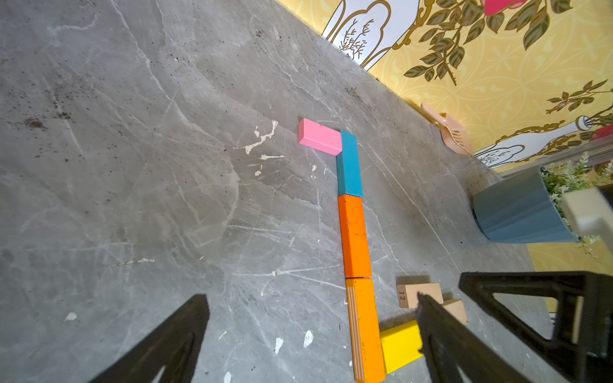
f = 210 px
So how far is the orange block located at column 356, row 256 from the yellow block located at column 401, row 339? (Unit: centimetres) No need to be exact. 10 centimetres
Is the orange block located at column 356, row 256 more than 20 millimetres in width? yes
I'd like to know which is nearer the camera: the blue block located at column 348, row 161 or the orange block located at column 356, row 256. the orange block
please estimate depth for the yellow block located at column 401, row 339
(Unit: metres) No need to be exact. 0.23 metres
